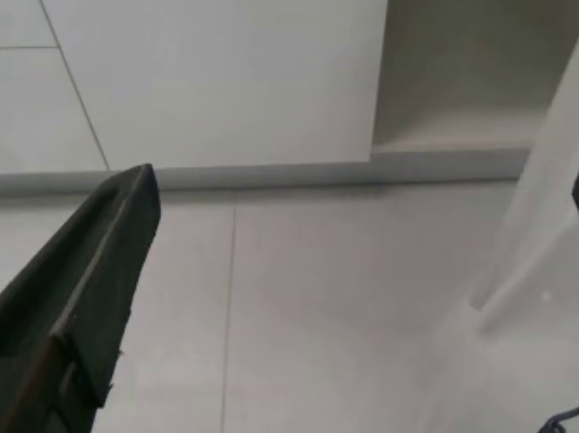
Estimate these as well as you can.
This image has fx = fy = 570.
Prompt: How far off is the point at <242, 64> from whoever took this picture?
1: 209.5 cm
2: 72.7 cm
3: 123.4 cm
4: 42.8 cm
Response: 2: 72.7 cm

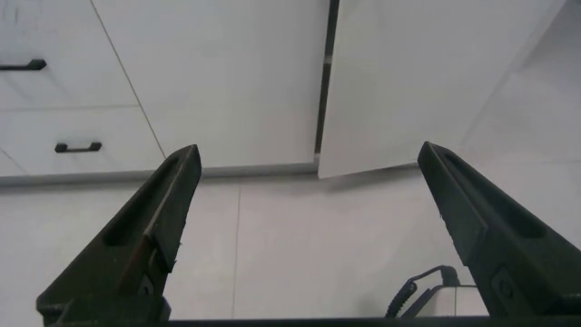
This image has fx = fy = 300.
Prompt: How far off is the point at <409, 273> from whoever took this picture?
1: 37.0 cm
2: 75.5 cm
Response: 2: 75.5 cm

